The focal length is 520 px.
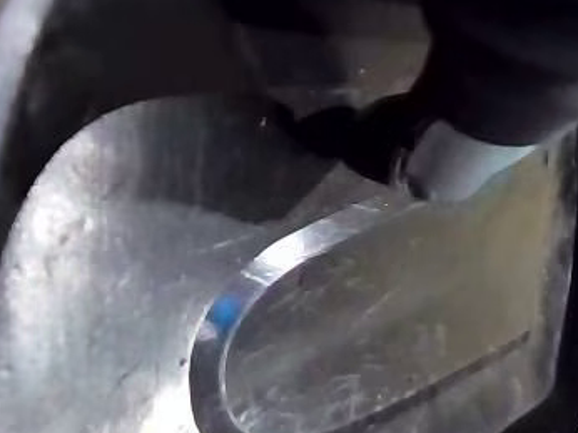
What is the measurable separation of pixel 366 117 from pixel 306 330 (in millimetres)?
50

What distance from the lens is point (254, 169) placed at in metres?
0.108

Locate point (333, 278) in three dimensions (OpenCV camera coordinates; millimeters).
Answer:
(10, 15, 127)

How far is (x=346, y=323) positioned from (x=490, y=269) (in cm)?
7.6

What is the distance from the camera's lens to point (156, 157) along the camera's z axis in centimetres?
9.0

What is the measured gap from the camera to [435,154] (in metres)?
0.084

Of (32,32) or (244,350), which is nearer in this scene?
(32,32)

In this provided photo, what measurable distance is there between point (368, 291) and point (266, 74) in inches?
2.46

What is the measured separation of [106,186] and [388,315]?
9.1cm

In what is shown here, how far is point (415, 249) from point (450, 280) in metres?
0.024

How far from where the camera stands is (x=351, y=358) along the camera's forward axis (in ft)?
0.435

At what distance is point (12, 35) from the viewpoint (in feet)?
0.199

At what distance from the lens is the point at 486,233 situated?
0.177 meters

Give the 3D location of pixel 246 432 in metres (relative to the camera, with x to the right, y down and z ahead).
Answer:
(-0.009, 0.043, 0.101)

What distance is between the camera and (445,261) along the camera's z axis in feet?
0.524

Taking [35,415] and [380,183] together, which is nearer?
[35,415]

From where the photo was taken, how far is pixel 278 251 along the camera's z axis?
11.3cm

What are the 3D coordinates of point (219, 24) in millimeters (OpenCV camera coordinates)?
(-13, -35, 96)

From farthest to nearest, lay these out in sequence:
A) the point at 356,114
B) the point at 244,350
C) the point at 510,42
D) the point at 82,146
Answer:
the point at 356,114, the point at 244,350, the point at 82,146, the point at 510,42

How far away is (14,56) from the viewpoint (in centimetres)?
6.1

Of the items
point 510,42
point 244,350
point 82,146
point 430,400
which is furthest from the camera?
point 430,400

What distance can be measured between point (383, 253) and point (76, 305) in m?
0.089

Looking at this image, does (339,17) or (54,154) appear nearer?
(54,154)
